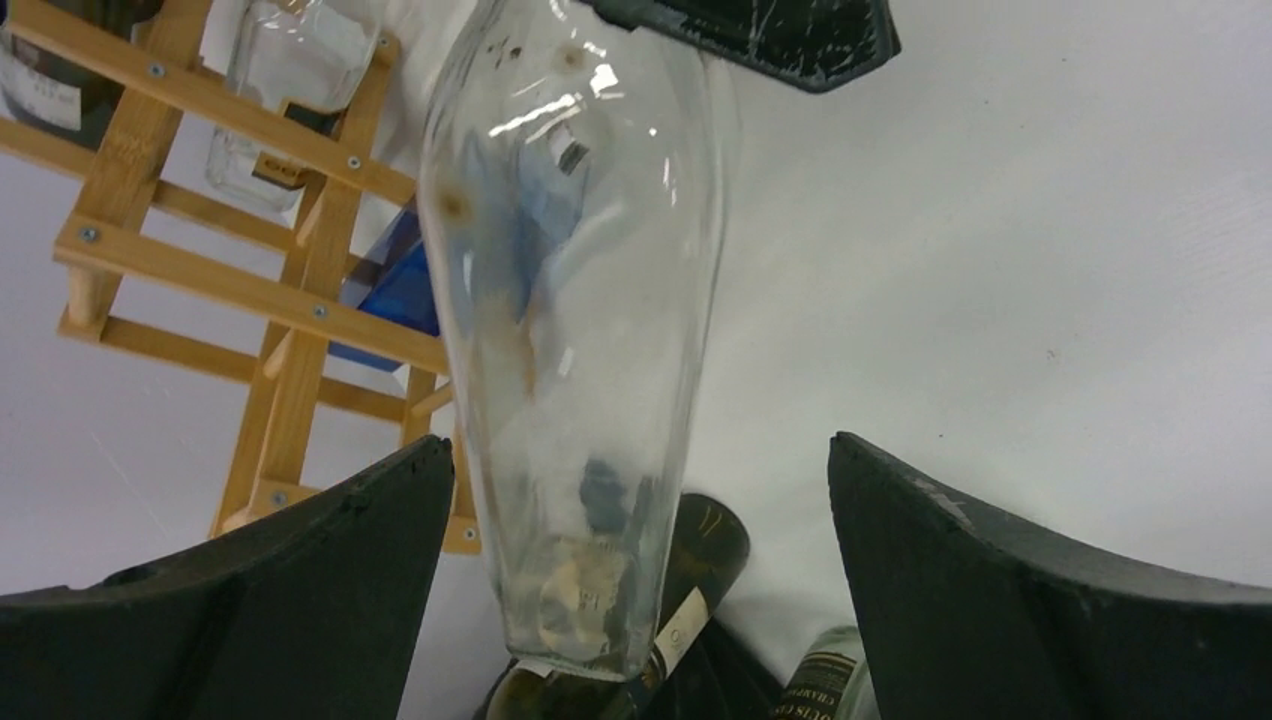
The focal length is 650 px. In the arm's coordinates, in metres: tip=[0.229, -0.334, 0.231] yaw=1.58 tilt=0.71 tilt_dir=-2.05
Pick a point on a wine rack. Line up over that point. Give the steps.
Wine rack: pixel (104, 248)
Spot straight below the gripper: (926, 194)
Gap right in the image ≈ -0.310 m
Gap up in the image ≈ -0.022 m
Image right, in the arm's axes = (cos(yaw), sin(yaw)) = (cos(1.58), sin(1.58)) = (-0.009, 1.000)
Image up, in the arm's axes = (-sin(yaw), cos(yaw)) = (-1.000, -0.009)
Move = gap right × image right + gap up × image up = -0.310 × (-0.009, 1.000) + (-0.022) × (-1.000, -0.009) = (0.025, -0.310) m
New position = tip + move = (0.229, -0.334) + (0.025, -0.310) = (0.254, -0.644) m
Length of the move = √(0.025² + (-0.310)²) = 0.311 m
Lined up to begin with (within 0.02 m)? 0.311 ≥ 0.02, so no
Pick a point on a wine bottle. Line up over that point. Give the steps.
Wine bottle: pixel (704, 518)
Spot straight below the gripper: (926, 194)
Gap right in the image ≈ -0.093 m
Gap up in the image ≈ -0.244 m
Image right, in the arm's axes = (cos(yaw), sin(yaw)) = (cos(1.58), sin(1.58)) = (-0.009, 1.000)
Image up, in the arm's axes = (-sin(yaw), cos(yaw)) = (-1.000, -0.009)
Move = gap right × image right + gap up × image up = -0.093 × (-0.009, 1.000) + (-0.244) × (-1.000, -0.009) = (0.245, -0.091) m
New position = tip + move = (0.229, -0.334) + (0.245, -0.091) = (0.474, -0.425) m
Length of the move = √(0.245² + (-0.091)²) = 0.261 m
Lined up to begin with (within 0.02 m)? 0.261 ≥ 0.02, so no
